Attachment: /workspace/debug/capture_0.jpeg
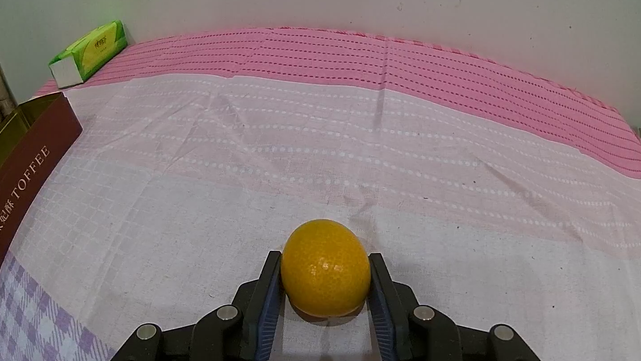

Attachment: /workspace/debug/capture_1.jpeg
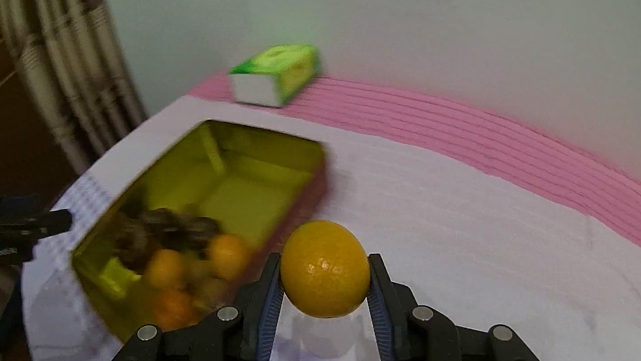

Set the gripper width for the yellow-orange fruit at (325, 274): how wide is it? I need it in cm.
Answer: about 3.4 cm
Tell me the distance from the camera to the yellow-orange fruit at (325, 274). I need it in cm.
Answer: about 9.5 cm
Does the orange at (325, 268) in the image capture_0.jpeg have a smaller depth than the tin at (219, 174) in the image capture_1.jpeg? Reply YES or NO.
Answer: YES
